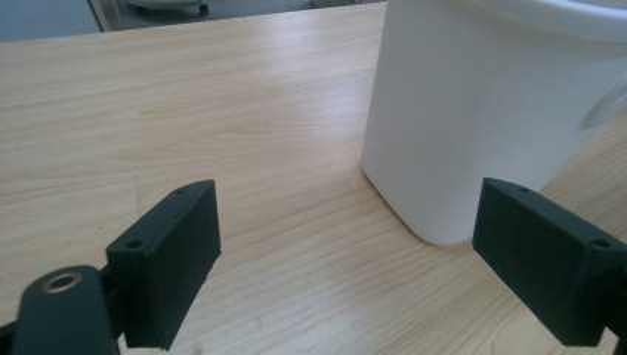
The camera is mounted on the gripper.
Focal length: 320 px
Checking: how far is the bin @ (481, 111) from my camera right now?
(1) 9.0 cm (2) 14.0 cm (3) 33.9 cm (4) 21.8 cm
(2) 14.0 cm
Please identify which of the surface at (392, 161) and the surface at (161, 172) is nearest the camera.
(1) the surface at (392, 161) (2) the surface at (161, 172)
(1) the surface at (392, 161)
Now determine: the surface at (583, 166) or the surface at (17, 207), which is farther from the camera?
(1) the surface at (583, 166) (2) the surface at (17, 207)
(1) the surface at (583, 166)
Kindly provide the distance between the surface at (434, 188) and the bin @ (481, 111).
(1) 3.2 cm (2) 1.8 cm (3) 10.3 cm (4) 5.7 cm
(4) 5.7 cm
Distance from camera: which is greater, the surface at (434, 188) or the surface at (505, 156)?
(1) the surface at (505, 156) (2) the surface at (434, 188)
(2) the surface at (434, 188)
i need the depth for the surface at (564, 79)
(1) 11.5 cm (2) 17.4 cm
(1) 11.5 cm
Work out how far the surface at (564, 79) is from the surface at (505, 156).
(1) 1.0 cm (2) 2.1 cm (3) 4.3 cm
(3) 4.3 cm
